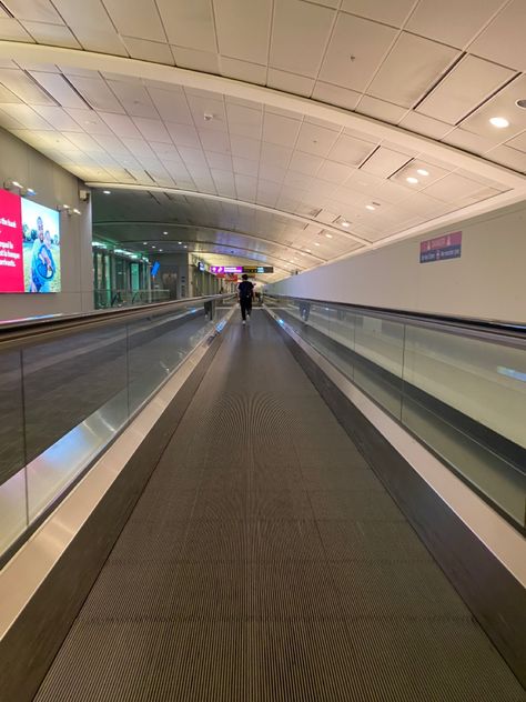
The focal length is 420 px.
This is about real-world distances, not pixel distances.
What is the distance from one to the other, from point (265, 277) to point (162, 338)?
72.2 metres

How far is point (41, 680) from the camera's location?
1.38 metres

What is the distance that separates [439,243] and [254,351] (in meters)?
3.96

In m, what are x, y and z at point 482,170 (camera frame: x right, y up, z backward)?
(5.51, 4.54, -10.67)

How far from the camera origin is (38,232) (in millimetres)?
12359

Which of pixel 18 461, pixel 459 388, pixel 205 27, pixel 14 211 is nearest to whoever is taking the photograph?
pixel 18 461

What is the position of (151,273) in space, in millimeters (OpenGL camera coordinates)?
(-10711, 7407, -40750)

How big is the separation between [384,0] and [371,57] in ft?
4.62

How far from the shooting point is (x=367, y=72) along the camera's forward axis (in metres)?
7.95

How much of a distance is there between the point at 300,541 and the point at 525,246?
3.52 m

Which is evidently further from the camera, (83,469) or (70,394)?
(70,394)

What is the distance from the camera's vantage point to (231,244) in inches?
1474

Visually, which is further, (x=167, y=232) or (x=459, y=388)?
(x=167, y=232)

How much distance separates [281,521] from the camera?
2.37 m

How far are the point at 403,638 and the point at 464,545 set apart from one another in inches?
18.3

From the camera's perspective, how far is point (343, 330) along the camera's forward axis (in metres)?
5.97

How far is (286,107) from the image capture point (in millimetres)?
9250

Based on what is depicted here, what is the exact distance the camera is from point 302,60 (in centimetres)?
788

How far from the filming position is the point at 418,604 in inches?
68.6

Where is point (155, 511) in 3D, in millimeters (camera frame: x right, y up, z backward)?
(-613, -918, -2428)

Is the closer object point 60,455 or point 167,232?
point 60,455

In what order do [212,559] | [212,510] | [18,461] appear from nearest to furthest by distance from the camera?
[18,461], [212,559], [212,510]

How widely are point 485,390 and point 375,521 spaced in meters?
1.21
